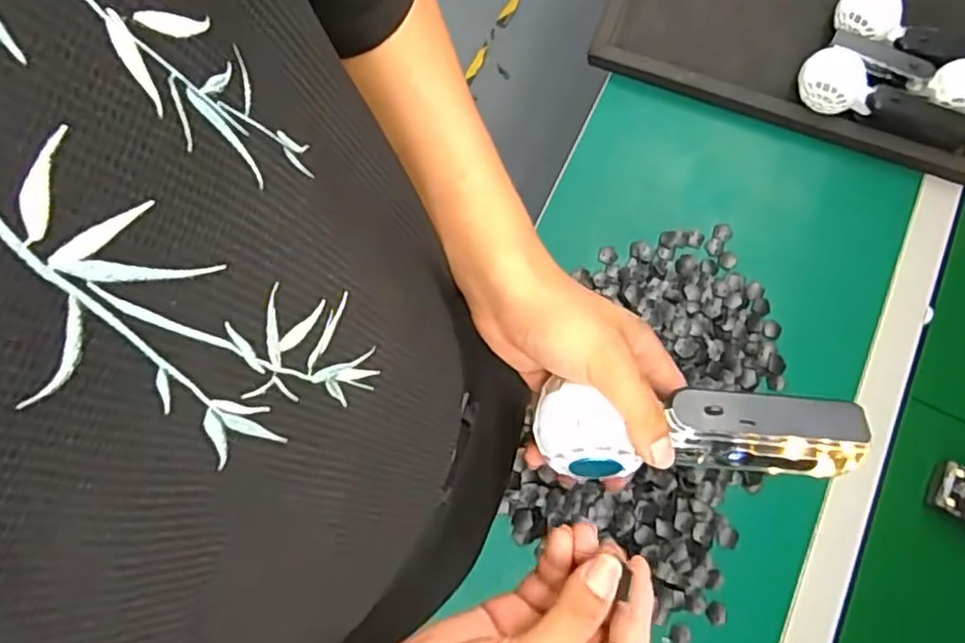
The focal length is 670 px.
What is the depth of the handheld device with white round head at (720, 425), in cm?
35.4
